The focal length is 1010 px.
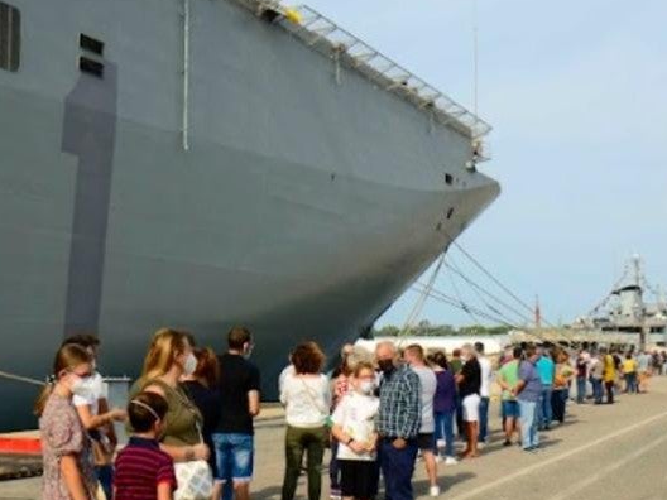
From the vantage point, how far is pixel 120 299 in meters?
18.2

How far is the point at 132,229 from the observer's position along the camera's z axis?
1807cm

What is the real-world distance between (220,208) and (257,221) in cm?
152

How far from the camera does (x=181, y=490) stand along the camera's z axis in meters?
5.23

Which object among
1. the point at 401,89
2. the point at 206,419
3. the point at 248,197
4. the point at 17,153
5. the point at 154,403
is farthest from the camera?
the point at 401,89

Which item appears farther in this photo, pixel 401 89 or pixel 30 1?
pixel 401 89

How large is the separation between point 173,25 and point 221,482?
13579 millimetres

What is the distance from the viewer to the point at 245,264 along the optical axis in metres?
21.7

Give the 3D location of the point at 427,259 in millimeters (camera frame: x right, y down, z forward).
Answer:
(3137, 330, 33534)

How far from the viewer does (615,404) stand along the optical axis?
30.7 m

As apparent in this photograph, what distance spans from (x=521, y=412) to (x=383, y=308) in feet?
50.3

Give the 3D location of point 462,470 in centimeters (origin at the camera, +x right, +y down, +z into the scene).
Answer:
(180, 306, 1384)

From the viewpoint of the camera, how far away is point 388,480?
812 centimetres

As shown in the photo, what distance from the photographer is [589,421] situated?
23.6 metres

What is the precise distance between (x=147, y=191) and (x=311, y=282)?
7.21 meters

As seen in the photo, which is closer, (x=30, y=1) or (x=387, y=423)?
(x=387, y=423)

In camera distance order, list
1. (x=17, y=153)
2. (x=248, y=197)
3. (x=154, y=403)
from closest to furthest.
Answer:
(x=154, y=403), (x=17, y=153), (x=248, y=197)

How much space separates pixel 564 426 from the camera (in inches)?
870

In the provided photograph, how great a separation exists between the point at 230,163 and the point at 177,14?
310 cm

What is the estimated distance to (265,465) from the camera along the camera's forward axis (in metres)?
13.8

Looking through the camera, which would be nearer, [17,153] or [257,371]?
[257,371]

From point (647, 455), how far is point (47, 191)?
33.9 ft

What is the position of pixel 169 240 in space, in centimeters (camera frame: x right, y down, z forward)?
(-309, -17, 1905)
